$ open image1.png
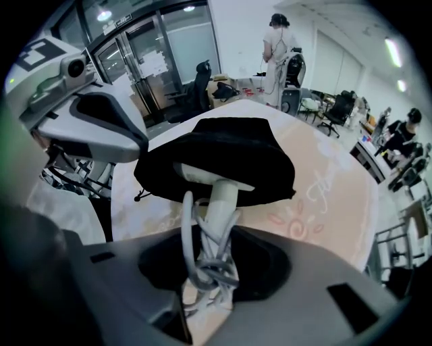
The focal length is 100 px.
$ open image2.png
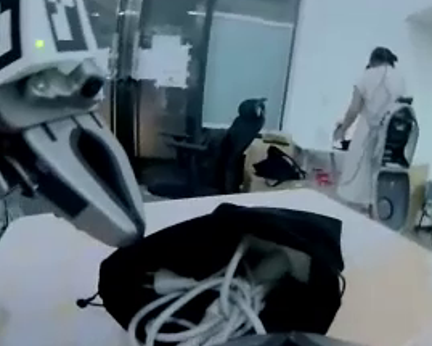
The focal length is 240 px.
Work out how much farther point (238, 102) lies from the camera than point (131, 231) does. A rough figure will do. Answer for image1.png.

0.28 meters.

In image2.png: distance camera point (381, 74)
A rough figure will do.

1.35 meters.

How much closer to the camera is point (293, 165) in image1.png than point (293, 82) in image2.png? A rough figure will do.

2.14 meters.

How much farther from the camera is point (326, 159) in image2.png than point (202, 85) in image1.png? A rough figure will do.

1.03 meters.

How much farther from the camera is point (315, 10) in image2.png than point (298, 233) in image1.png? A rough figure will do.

1.98 meters.

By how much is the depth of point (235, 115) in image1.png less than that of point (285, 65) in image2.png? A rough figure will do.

2.19 meters.

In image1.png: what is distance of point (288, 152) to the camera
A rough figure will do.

0.23 meters.

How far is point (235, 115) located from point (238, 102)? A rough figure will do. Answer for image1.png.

0.15 meters.

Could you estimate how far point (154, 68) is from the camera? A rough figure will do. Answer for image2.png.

2.65 meters.

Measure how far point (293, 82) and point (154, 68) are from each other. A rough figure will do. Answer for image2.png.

1.46 meters.

